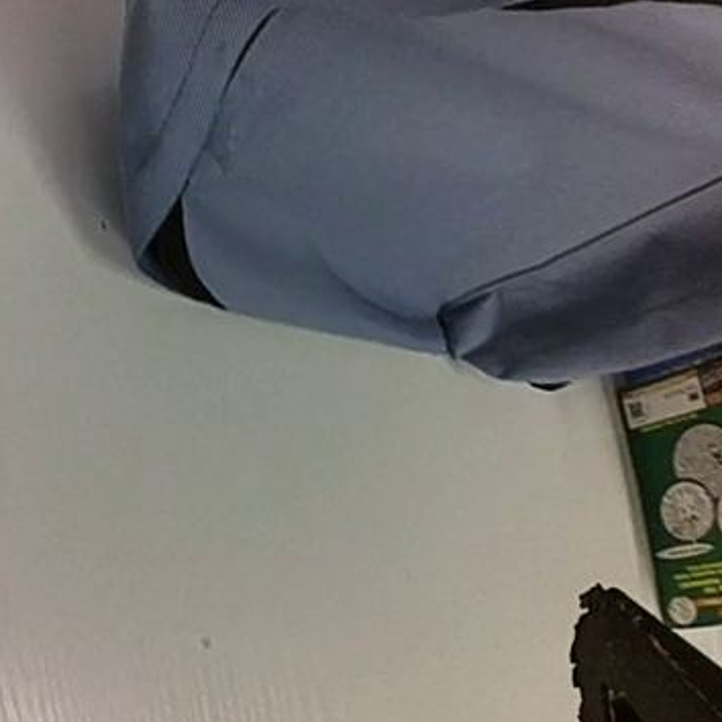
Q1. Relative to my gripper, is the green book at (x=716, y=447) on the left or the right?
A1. right

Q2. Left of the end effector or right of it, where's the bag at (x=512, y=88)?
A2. right

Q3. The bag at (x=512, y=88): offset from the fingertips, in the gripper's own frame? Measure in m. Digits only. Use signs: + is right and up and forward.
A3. (0.07, 0.05, 0.14)

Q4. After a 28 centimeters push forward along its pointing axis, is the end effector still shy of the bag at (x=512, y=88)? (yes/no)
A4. No.

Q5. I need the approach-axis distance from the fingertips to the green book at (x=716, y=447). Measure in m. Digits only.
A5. 0.26

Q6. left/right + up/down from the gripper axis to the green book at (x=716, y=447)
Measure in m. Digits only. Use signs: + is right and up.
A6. (0.30, -0.20)

